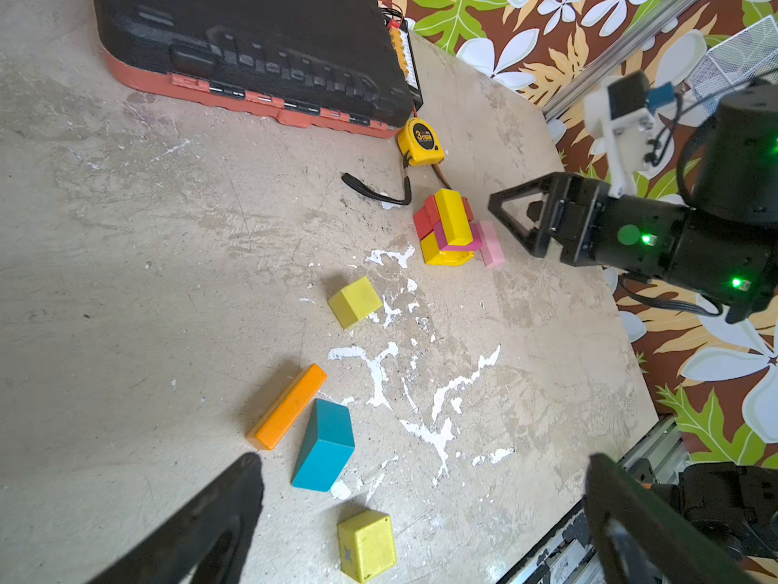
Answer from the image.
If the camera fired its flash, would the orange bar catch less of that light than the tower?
No.
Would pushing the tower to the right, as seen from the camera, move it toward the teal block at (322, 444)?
No.
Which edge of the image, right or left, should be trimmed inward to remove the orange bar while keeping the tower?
Left.
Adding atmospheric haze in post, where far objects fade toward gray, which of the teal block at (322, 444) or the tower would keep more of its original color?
The teal block.
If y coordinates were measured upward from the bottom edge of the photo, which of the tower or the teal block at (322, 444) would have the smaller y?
The teal block.
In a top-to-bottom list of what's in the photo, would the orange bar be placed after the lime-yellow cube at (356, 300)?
Yes.
